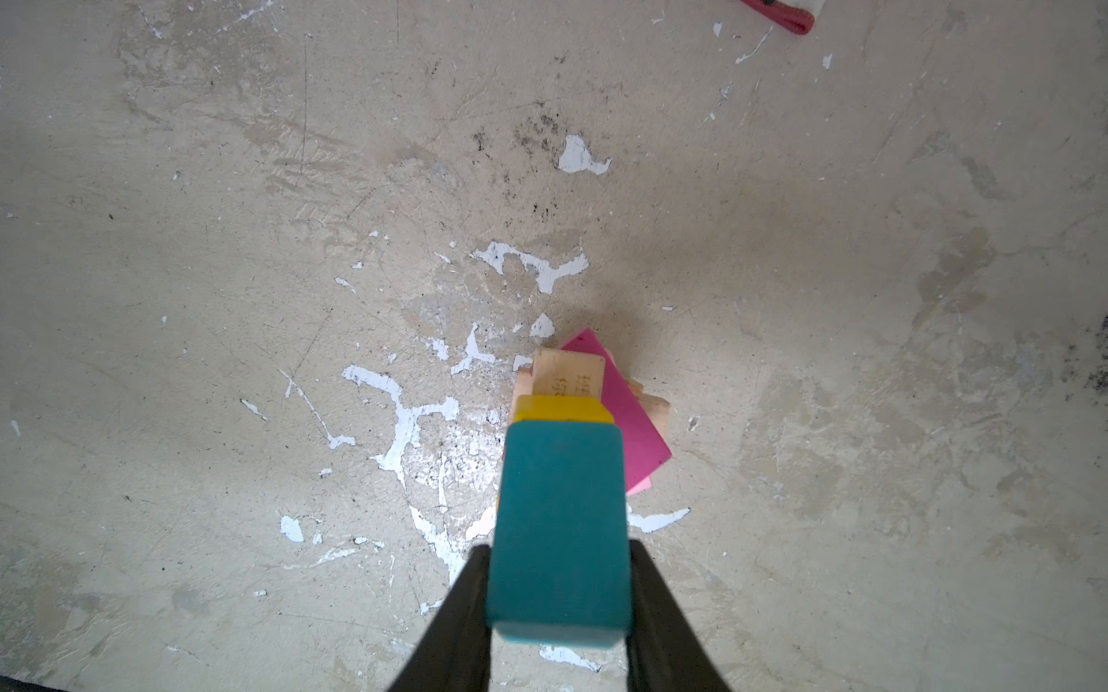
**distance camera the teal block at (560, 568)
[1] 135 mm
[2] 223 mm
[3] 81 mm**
3

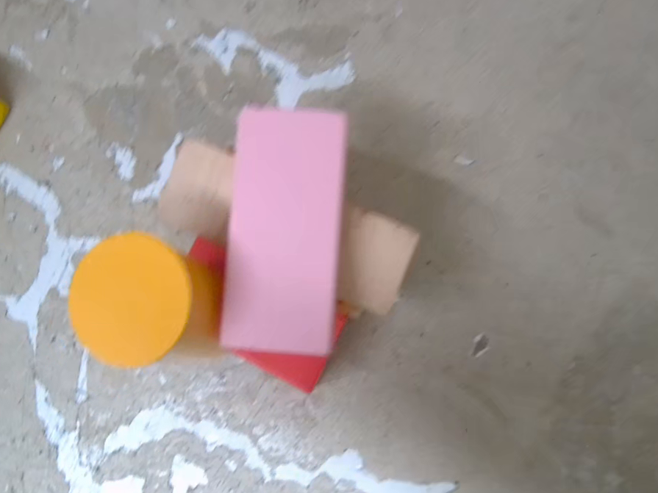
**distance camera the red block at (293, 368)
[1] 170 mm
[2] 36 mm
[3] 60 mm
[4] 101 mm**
1

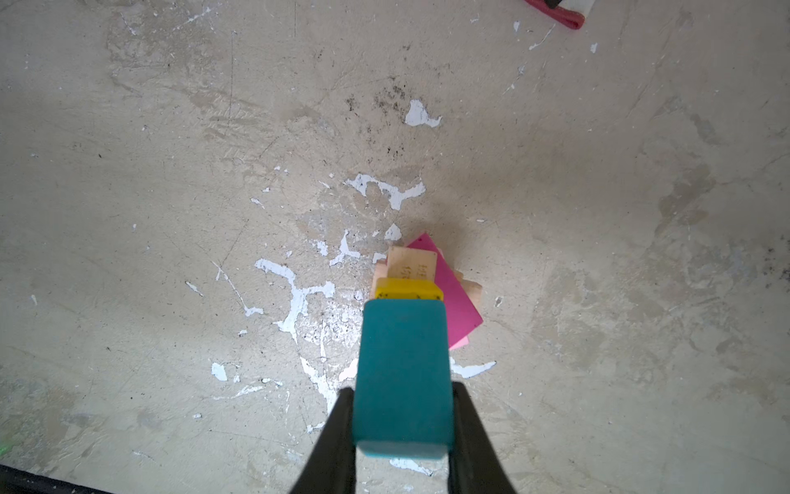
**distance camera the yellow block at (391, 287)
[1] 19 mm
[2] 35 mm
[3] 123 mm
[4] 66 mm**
3

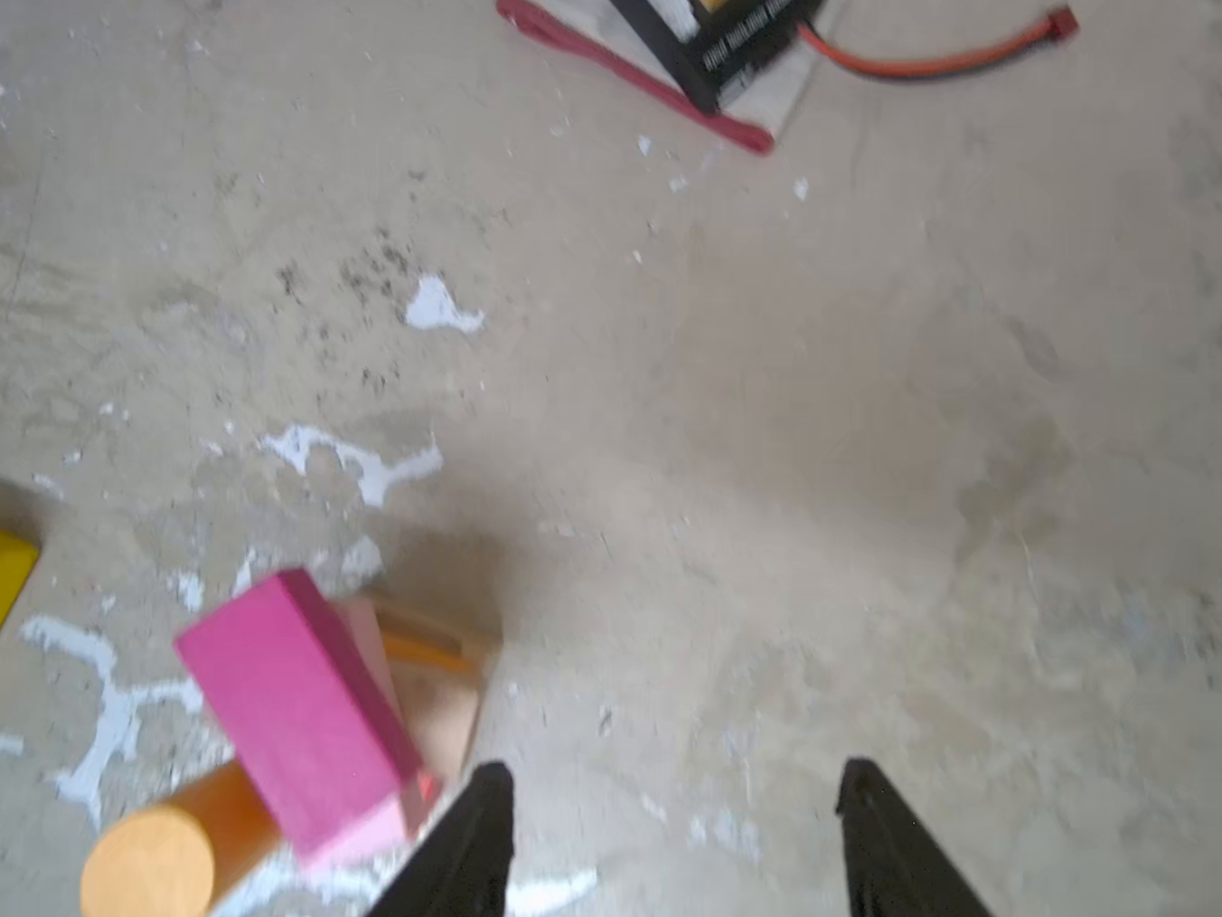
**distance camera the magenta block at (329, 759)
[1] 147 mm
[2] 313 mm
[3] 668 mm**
1

